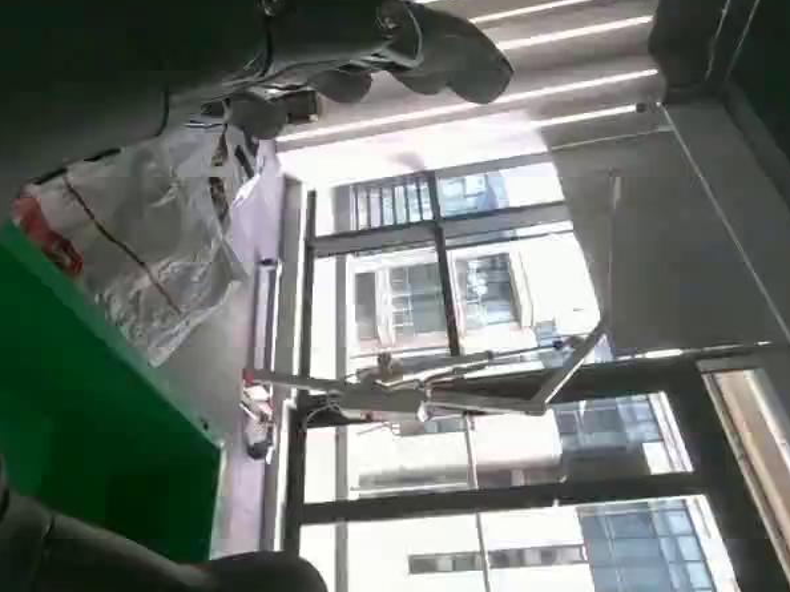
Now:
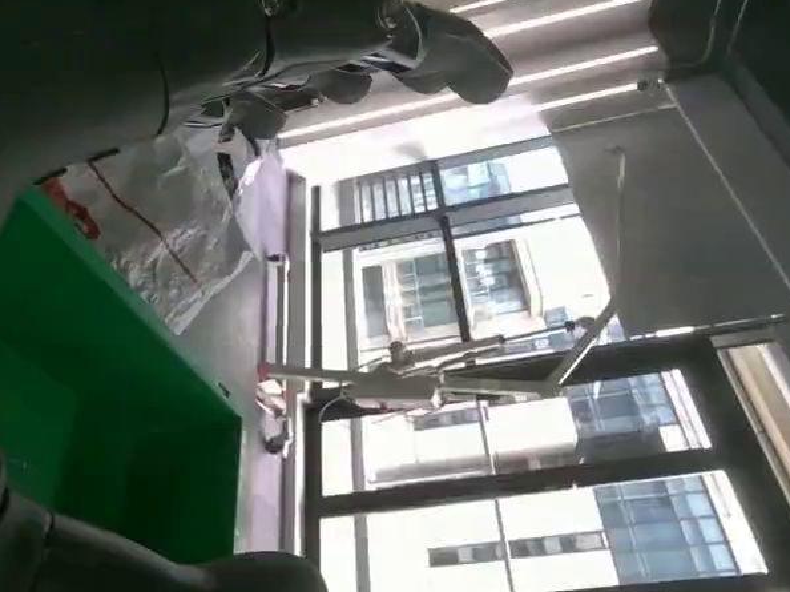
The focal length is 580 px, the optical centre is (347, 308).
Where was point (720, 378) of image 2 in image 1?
[704, 403]
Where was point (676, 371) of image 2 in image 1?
[662, 393]
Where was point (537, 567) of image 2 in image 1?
[516, 578]
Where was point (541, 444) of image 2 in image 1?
[526, 457]
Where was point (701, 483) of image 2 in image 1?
[682, 502]
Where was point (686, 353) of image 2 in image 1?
[673, 376]
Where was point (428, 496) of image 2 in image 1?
[410, 508]
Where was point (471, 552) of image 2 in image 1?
[451, 561]
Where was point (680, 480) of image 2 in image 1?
[661, 500]
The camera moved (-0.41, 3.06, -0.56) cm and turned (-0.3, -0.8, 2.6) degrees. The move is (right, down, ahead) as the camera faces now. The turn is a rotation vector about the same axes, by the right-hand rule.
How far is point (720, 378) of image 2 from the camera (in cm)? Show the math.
Match in image 1: (704, 403)
Lens distortion: small
Without the rotation = (704, 403) rotated by (0.3, 0.8, -2.6) degrees = (719, 384)
Parallax in y = 384 - 378 = 6 px, too small to triangulate
Depth by eye ~ 323.2 cm
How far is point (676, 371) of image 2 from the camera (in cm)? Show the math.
Match in image 1: (662, 393)
Lens distortion: small
Without the rotation = (662, 393) rotated by (0.3, 0.8, -2.6) degrees = (676, 376)
Parallax in y = 376 - 371 = 5 px, too small to triangulate
Depth by eye ~ 335.0 cm
